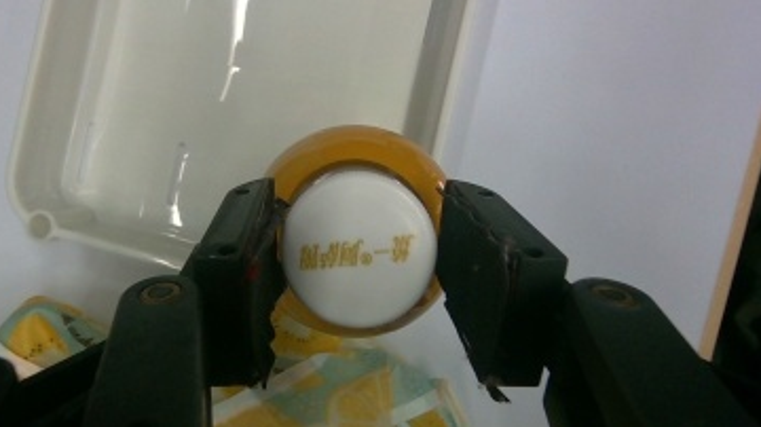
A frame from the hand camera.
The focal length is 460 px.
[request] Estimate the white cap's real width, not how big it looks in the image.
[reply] Probably around 3.2 centimetres.
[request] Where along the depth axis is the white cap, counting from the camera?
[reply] Roughly 9.6 centimetres from the viewpoint.
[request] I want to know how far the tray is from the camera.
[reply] About 25.4 centimetres.
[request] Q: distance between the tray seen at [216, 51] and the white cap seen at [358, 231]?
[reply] They're about 19.3 centimetres apart.
